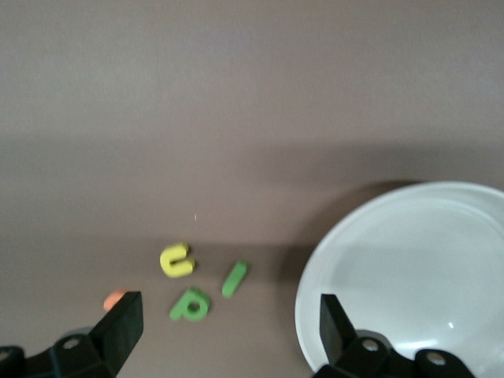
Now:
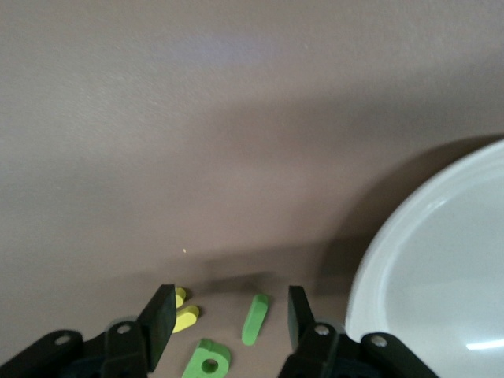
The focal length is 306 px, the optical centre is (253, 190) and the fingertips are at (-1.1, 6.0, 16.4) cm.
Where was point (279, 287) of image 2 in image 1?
[256, 258]
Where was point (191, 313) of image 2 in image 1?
[189, 263]
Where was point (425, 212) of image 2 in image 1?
[358, 228]
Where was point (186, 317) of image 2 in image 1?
[185, 266]
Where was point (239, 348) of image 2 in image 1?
[218, 298]
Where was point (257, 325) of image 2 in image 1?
[235, 283]
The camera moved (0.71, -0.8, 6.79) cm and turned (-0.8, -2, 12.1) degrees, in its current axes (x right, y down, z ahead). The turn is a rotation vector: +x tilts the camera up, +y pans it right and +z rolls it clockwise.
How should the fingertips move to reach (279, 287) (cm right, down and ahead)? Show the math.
Match in image 1: (256, 258)
Lens distortion: small
Corrected for the turn = (256, 258) rotated by (0.8, 2, -12.1) degrees = (280, 250)
Disparity in y = 250 - 287 = -37 px
Pixels from centre = 250 - 190 = 60 px
Depth = (focal length * move down - pixels from centre * move ahead) / disparity = (306 * (-0.8) - 60 * 6.79) / (-37) = (-244.8 - 407.4) / (-37) = -652.2 / (-37) = 17.6 cm
Right of the camera = (x - centre x) * depth / focal length = (279 - 253) * 17.6 / 306 = 1.5 cm
Down from the camera = (y - centre y) * depth / focal length = (287 - 190) * 17.6 / 306 = 5.6 cm
From the fingertips = (right, down, depth) - fingertips = (1.5, 5.6, 17.6) - (-1.1, 6.0, 16.4) = (2.6, -0.4, 1.2) cm
Between the fingers? maybe
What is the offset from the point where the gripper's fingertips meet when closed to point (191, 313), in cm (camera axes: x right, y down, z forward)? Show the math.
Match in image 1: (189, 263)
Lens distortion: small
Corrected for the turn = (189, 263) rotated by (0.8, 2, -12.1) degrees = (216, 269)
Disparity in y = 269 - 313 = -44 px
Pixels from centre = 269 - 190 = 79 px
Depth = (focal length * move down - pixels from centre * move ahead) / disparity = (306 * (-0.8) - 79 * 6.79) / (-44) = (-244.8 - 536.41) / (-44) = -781.21 / (-44) = 17.8 cm
Right of the camera = (x - centre x) * depth / focal length = (191 - 253) * 17.8 / 306 = -3.6 cm
Down from the camera = (y - centre y) * depth / focal length = (313 - 190) * 17.8 / 306 = 7.2 cm
From the fingertips = (right, down, depth) - fingertips = (-3.6, 7.2, 17.8) - (-1.1, 6.0, 16.4) = (-2.5, 1.2, 1.4) cm
Between the fingers? maybe
